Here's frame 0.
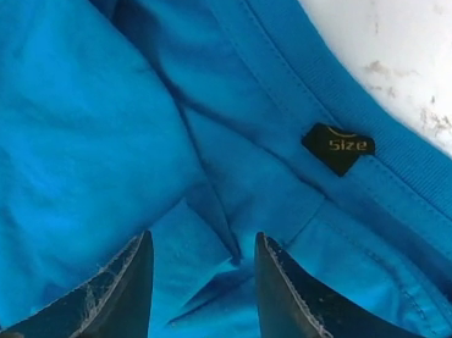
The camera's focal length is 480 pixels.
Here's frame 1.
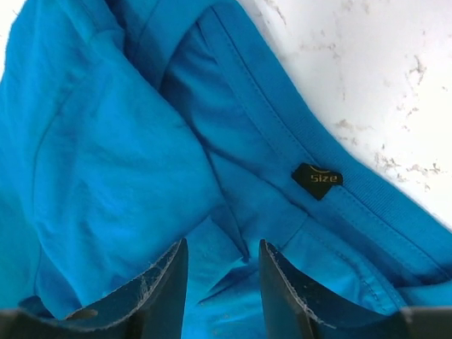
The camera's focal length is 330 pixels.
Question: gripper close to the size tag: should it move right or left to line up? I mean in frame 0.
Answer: Right.

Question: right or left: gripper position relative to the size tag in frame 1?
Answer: Left.

